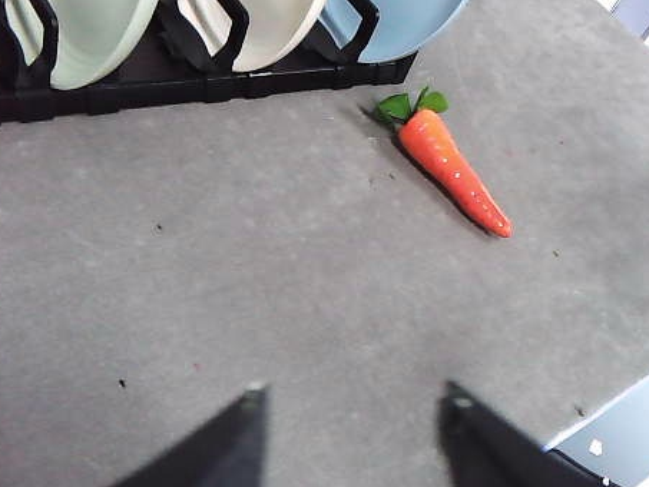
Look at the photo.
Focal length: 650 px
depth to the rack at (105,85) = 19.8 inches.
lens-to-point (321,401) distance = 16.1 inches.
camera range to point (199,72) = 22.1 inches.
